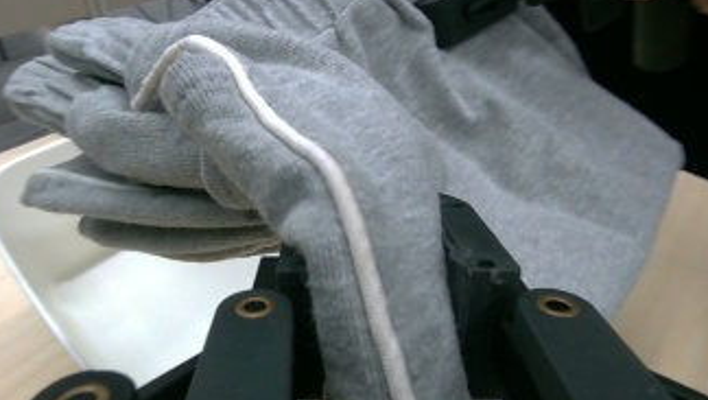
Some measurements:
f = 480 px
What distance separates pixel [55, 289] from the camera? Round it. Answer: 13 inches.
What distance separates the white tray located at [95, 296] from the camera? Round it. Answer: 13 inches.
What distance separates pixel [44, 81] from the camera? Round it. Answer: 6 inches.
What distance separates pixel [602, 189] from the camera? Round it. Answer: 7 inches.
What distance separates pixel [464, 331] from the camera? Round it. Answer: 3 inches.
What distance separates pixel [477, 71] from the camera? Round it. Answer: 8 inches.
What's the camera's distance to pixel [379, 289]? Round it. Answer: 3 inches.
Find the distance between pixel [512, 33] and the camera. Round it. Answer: 8 inches.
